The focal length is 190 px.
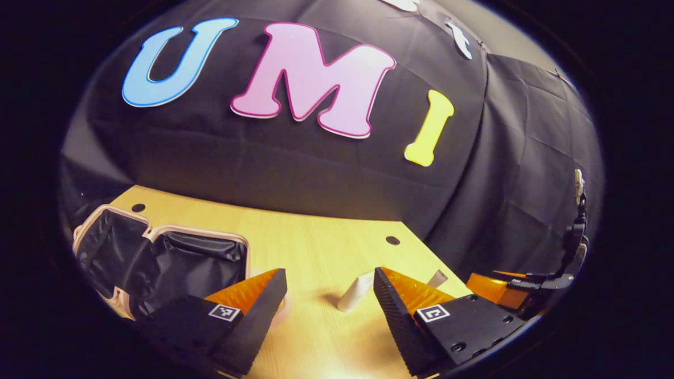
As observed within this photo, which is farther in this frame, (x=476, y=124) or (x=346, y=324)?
(x=476, y=124)

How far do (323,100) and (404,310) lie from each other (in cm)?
44.4

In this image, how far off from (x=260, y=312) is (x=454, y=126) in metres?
0.744

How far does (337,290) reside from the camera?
0.351m

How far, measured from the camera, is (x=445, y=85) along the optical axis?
0.433m

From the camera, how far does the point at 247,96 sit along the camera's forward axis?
0.317 metres

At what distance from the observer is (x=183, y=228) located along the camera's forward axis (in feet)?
0.865

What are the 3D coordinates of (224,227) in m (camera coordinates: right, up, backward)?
(-0.305, -0.117, -0.418)

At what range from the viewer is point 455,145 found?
582mm

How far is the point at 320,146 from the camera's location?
1.470ft

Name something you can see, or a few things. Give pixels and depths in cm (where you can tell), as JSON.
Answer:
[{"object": "suitcase", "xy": [160, 258]}, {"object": "white tube", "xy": [356, 291], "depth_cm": 26.1}]

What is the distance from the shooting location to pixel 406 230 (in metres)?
0.706

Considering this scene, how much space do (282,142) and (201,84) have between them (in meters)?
0.270

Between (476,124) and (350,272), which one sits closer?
(350,272)

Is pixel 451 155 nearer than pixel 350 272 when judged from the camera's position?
No

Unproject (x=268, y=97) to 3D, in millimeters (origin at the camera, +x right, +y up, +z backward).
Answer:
(-149, 231, -336)

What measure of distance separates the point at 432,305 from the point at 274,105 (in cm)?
44.7

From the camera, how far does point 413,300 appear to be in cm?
8.1
